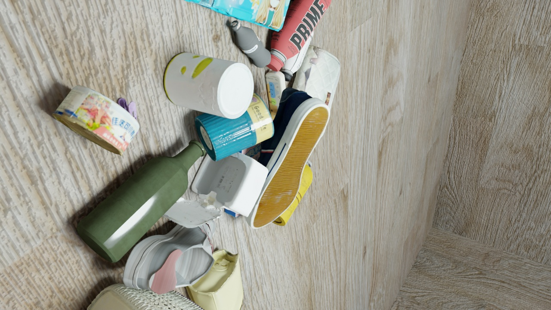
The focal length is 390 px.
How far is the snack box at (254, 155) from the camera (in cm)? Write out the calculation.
Edges: (255, 144), (231, 216)
Physical span ≈ 15.0 cm
Span in pixels = sqrt((255 - 231)^2 + (216 - 144)^2) = 76 px
Depth = focal length * physical span / span in pixels = 390 * 15.0 / 76 = 77.0 cm
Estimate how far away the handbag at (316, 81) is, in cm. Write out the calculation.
Edges: (332, 54), (310, 96)
Physical span ≈ 10.6 cm
Span in pixels = sqrt((332 - 310)^2 + (96 - 54)^2) = 47 px
Depth = focal length * physical span / span in pixels = 390 * 10.6 / 47 = 88.0 cm
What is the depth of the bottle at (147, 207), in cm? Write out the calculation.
Edges: (91, 249), (198, 141)
Physical span ≈ 21.7 cm
Span in pixels = sqrt((198 - 91)^2 + (249 - 141)^2) = 152 px
Depth = focal length * physical span / span in pixels = 390 * 21.7 / 152 = 55.7 cm
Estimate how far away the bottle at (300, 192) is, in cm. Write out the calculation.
Edges: (311, 163), (276, 224)
Physical span ≈ 16.2 cm
Span in pixels = sqrt((311 - 276)^2 + (224 - 163)^2) = 70 px
Depth = focal length * physical span / span in pixels = 390 * 16.2 / 70 = 90.3 cm
